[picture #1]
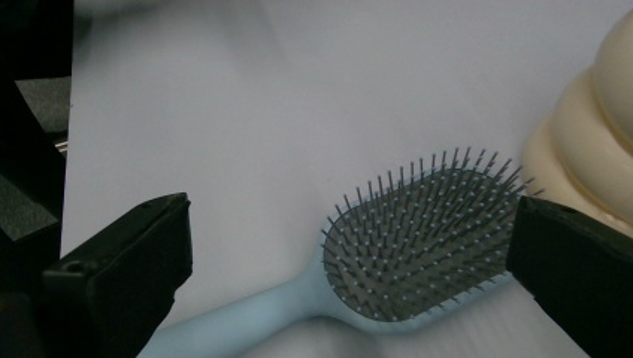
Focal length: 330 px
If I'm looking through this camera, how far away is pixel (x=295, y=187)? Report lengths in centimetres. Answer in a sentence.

The distance from the camera to pixel (x=295, y=187) comes out to 20.9 centimetres.

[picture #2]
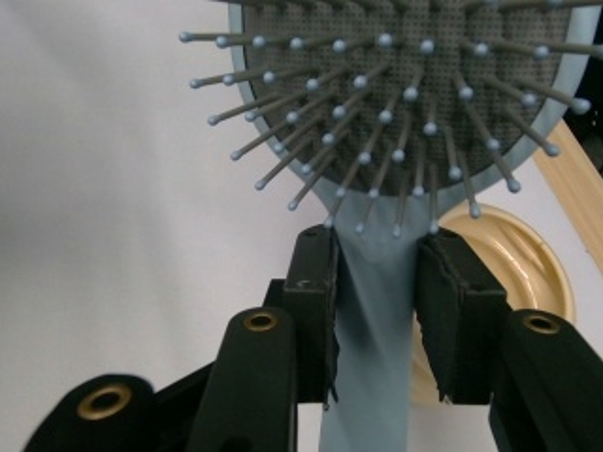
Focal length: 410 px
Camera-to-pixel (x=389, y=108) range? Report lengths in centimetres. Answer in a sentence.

The range from the camera to pixel (x=389, y=108) is 7.7 centimetres.

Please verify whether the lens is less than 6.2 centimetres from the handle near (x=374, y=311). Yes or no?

No

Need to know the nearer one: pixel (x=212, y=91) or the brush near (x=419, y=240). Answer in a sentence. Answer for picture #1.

Of pixel (x=212, y=91) and the brush near (x=419, y=240), the shallower in depth is the brush near (x=419, y=240).

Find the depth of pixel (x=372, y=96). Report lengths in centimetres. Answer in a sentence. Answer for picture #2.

The picture puts pixel (x=372, y=96) at a depth of 7.9 centimetres.

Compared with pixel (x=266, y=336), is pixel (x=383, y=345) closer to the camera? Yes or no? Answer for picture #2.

No

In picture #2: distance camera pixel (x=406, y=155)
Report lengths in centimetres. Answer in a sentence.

The z-distance from the camera to pixel (x=406, y=155) is 8.3 centimetres.

